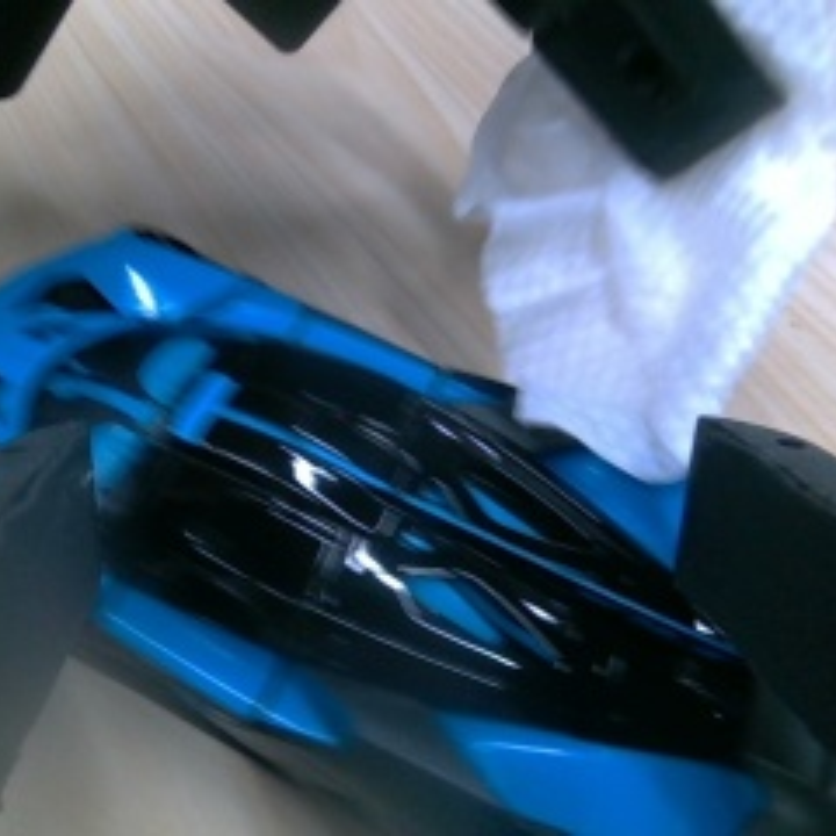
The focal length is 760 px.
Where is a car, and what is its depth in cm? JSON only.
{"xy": [388, 600], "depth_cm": 9.3}
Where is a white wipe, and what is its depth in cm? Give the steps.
Location: (642, 269)
Edge pixels: (493, 109), (799, 267)
Apparent size = √((799 - 493)² + (267 - 109)²) = 344 px
True size ≈ 5.8 cm
Depth = focal length · true size / apparent size = 760 · 5.8 / 344 = 12.8 cm
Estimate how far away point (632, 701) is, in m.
0.09
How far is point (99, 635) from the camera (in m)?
0.10
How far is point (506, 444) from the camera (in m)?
0.11
